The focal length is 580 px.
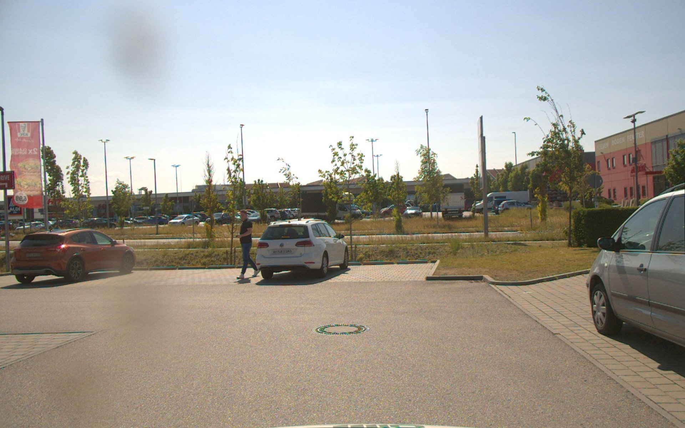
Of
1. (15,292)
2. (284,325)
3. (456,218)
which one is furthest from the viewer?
(456,218)

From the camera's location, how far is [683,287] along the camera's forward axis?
207 inches

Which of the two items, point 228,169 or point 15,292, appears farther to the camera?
point 228,169

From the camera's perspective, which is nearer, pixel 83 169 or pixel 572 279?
pixel 572 279

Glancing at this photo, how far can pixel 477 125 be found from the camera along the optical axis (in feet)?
104

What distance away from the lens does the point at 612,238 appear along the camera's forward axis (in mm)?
6577

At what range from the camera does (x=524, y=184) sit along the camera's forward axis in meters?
74.2

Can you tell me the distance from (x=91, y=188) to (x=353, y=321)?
21156 millimetres

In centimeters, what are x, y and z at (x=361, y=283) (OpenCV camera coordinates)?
(30, 158, 1321)

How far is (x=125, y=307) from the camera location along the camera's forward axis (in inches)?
413

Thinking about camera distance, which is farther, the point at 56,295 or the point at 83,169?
the point at 83,169

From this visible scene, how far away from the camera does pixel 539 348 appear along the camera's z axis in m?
6.38

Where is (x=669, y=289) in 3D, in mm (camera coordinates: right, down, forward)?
(3042, 714, 5454)

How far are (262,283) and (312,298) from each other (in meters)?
3.55

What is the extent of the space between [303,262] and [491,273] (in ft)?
14.8

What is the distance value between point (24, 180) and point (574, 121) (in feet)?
81.4

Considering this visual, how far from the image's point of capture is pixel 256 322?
837 cm

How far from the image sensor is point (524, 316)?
27.7 ft

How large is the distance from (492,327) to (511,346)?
107 cm

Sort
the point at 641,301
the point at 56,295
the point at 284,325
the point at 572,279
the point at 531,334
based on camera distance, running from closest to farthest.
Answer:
the point at 641,301 < the point at 531,334 < the point at 284,325 < the point at 572,279 < the point at 56,295

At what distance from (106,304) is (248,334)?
5.02m

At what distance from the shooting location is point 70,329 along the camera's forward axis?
8250 millimetres

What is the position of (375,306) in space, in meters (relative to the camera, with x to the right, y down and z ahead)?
(0.44, 1.50, 9.40)
